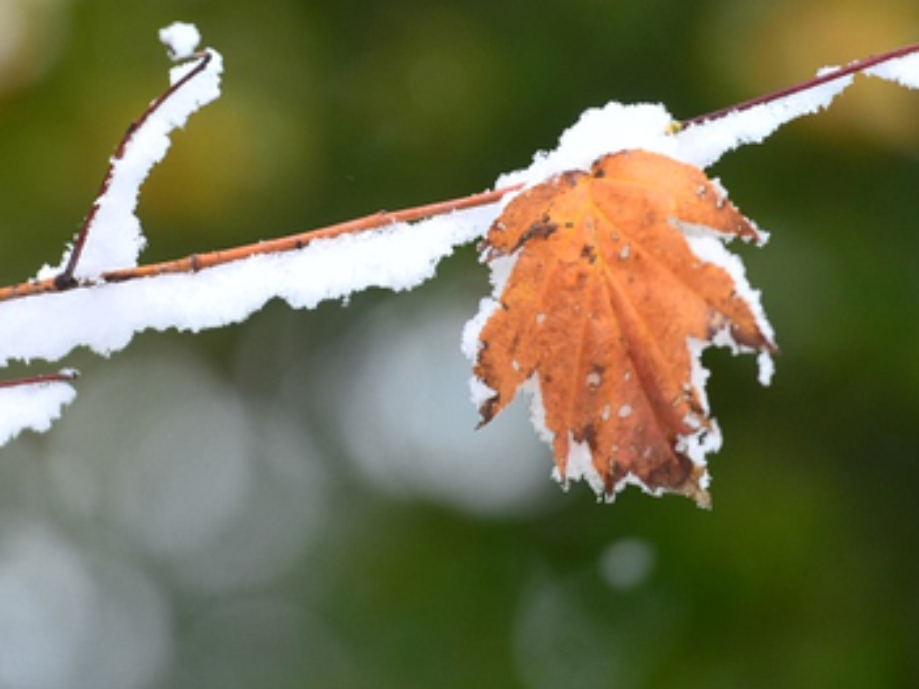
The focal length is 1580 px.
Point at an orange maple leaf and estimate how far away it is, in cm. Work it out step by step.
Location: (616, 318)
Endpoints: (613, 155), (619, 488)
Size in the image = sqrt((619 - 613)**2 + (488 - 155)**2) = 333 px
Physical size ~ 5.2 cm
Distance from the camera = focal length * physical size / size in the image = 1580 * 5.2 / 333 = 24.7 cm
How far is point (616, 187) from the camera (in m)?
0.246
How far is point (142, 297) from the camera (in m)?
0.254
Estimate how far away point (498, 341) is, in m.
0.251
